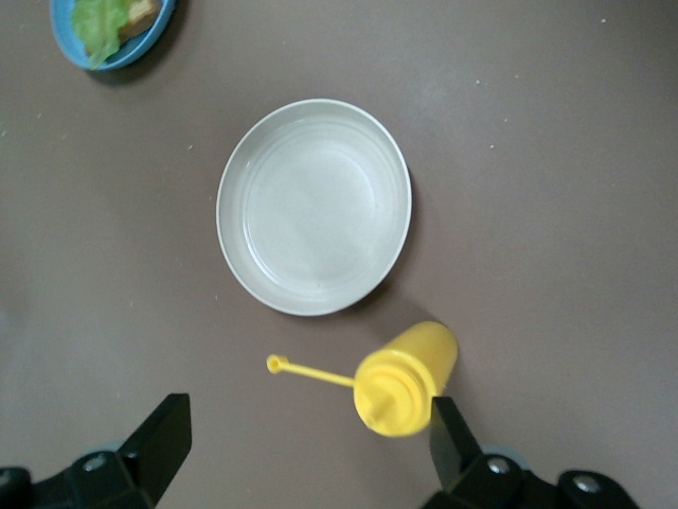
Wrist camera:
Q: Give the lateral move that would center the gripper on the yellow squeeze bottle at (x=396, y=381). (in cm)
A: Right 4.0 cm.
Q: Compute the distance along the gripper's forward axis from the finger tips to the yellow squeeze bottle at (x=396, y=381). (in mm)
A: 50 mm.
